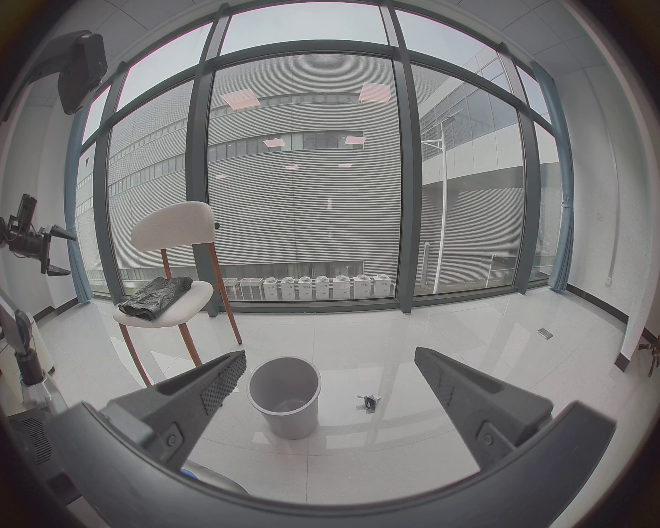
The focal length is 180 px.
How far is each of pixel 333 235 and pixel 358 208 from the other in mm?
245

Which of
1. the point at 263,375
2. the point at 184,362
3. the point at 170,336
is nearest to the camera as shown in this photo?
the point at 263,375

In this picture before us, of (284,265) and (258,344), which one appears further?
(284,265)

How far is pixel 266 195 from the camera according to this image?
111.0 centimetres

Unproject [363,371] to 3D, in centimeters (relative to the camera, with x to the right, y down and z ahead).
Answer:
(16.2, 48.6, 73.8)

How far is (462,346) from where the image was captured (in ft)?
2.624

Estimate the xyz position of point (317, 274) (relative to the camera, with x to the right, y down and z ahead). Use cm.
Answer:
(-7.9, 6.3, 126.8)

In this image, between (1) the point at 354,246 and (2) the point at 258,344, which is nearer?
(2) the point at 258,344

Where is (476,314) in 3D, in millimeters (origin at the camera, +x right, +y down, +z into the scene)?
(1095, 362, 1060)

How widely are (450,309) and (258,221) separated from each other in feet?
5.055

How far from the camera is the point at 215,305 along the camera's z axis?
117.5 cm

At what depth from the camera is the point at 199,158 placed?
93.5 centimetres

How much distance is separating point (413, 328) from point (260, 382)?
2.997 feet

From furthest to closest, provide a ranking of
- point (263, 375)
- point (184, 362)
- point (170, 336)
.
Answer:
point (170, 336) → point (184, 362) → point (263, 375)

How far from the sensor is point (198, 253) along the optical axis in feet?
3.459

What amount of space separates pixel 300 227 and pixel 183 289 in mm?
797

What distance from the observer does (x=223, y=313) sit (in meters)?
1.206

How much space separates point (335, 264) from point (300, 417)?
961mm

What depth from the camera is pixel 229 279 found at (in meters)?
1.263

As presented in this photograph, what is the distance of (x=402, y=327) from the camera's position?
1039 mm

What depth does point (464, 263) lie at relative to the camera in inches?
49.41

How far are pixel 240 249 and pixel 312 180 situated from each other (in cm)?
69.2
